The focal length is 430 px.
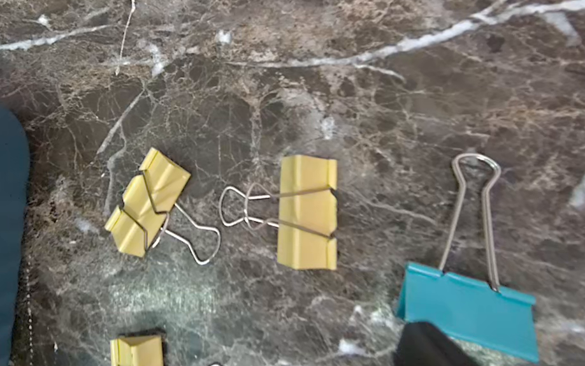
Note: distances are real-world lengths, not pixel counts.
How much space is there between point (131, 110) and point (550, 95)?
0.216 metres

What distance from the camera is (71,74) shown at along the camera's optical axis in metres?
0.243

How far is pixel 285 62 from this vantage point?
24.1 cm

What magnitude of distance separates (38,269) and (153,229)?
79 millimetres

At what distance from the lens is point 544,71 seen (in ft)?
0.790

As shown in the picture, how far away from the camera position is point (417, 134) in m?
0.240

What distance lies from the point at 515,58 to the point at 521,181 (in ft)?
0.186

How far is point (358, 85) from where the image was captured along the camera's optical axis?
24.1cm

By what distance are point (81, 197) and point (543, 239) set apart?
236mm

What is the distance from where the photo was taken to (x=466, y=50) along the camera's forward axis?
24.1 cm

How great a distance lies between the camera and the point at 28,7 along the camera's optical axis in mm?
245

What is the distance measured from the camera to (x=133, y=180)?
0.757 ft

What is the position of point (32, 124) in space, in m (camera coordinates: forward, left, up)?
(0.241, 0.164, 0.033)

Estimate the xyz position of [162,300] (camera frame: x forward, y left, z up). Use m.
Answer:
(0.236, 0.072, -0.059)

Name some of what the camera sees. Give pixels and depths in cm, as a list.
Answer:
- teal clip (469, 311): 22.3 cm
